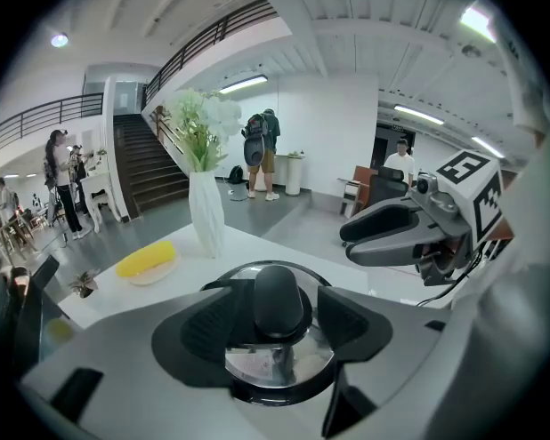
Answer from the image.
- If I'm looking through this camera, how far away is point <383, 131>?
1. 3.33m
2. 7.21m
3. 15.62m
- 1
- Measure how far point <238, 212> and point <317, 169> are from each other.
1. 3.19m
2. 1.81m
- 2
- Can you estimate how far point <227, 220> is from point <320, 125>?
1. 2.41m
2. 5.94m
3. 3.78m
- 1
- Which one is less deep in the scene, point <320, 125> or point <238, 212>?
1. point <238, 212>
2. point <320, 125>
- 1
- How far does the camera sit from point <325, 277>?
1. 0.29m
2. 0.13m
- 1
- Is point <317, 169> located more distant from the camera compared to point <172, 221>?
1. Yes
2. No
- 1
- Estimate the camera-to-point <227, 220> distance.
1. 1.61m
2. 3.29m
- 1
